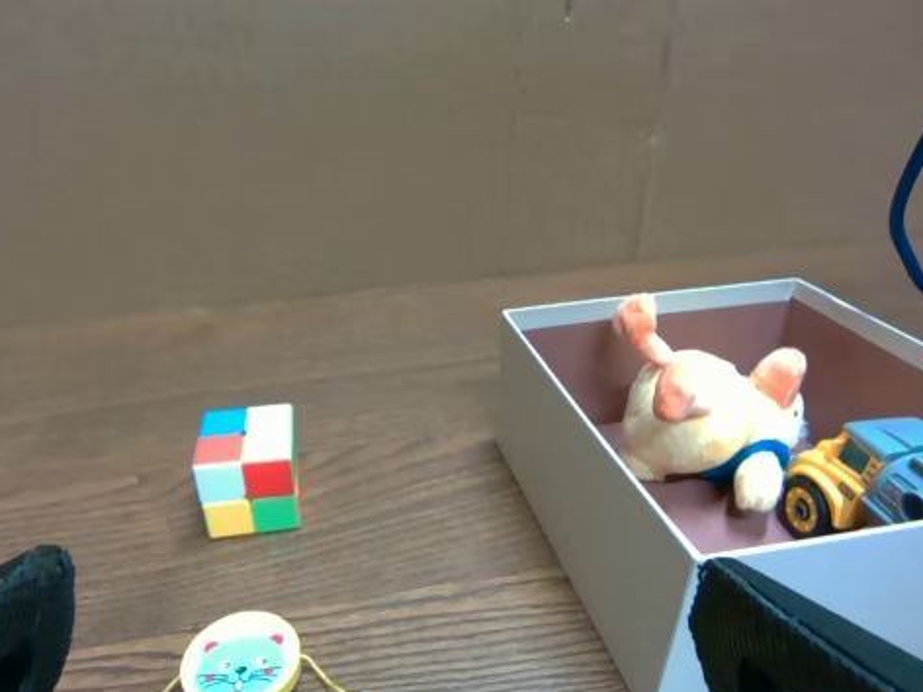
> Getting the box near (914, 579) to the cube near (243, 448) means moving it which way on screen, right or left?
Left.
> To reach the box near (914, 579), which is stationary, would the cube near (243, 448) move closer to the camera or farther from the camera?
Closer.
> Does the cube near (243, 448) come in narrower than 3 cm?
Nope.
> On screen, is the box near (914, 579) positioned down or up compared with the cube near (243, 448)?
Down.
